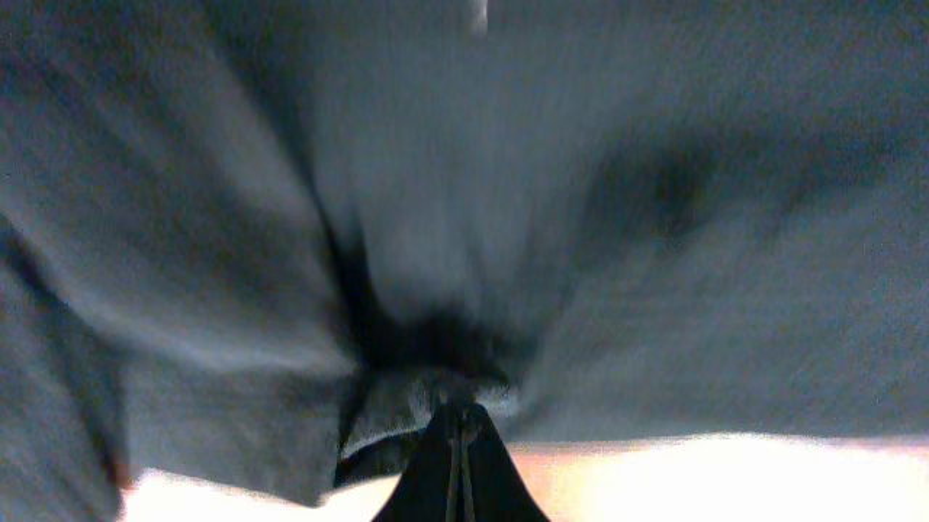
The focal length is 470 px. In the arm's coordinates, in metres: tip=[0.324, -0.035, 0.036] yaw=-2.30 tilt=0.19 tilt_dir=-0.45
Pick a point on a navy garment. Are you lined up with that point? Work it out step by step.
Navy garment: at (566, 212)
Where the gripper would land: (470, 349)
Error right in the picture: about 0.025 m
Error up in the picture: about 0.038 m
Picture right, in the arm's axes = (cos(yaw), sin(yaw)) = (cos(-2.30), sin(-2.30)) = (-0.666, -0.746)
Picture up, in the arm's axes = (-sin(yaw), cos(yaw)) = (0.746, -0.666)
Move = error right * picture right + error up * picture up = 0.025 * (-0.666, -0.746) + 0.038 * (0.746, -0.666) = (0.012, -0.044) m
New position = tip + move = (0.324, -0.035) + (0.012, -0.044) = (0.336, -0.079) m
Length of the move = sqrt(0.012^2 + (-0.044)^2) = 0.046 m
Lined up (within 0.02 m)? 0.046 >= 0.02, so no
